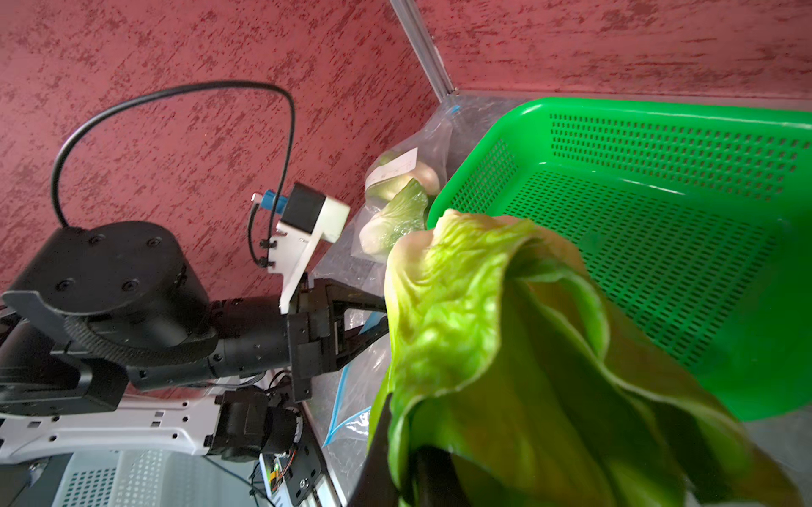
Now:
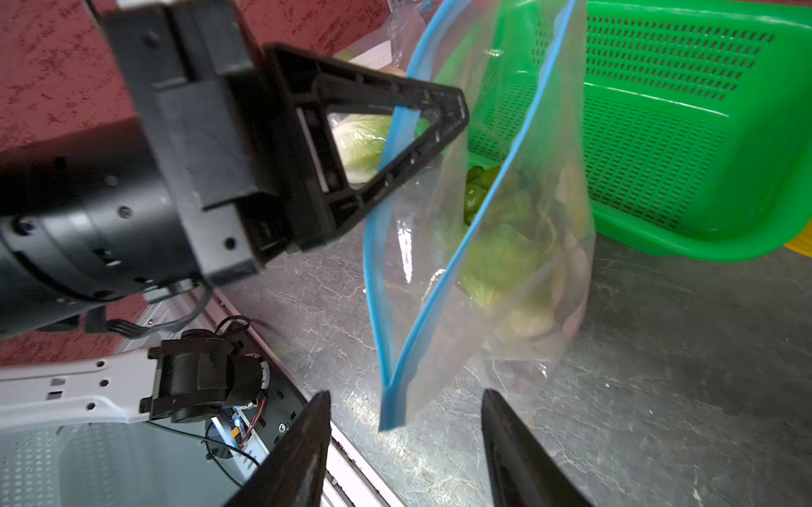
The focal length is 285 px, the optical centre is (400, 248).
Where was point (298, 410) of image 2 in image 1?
[318, 468]
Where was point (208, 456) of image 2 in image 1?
[251, 493]
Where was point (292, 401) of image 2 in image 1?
[313, 459]
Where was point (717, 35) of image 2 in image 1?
[739, 139]
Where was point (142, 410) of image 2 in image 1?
[205, 444]
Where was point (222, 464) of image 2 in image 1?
[259, 503]
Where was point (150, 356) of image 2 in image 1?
[216, 402]
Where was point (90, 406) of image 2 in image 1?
[174, 436]
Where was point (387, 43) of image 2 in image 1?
[416, 150]
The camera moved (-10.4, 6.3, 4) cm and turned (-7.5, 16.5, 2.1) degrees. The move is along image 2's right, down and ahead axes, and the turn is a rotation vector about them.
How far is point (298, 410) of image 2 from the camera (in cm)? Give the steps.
In image 1: (318, 468)
Lens distortion: small, but non-square pixels can throw off triangulation
Depth ≈ 38.7 cm
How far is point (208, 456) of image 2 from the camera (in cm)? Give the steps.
In image 1: (251, 493)
Lens distortion: small, but non-square pixels can throw off triangulation
Depth ≈ 40.1 cm
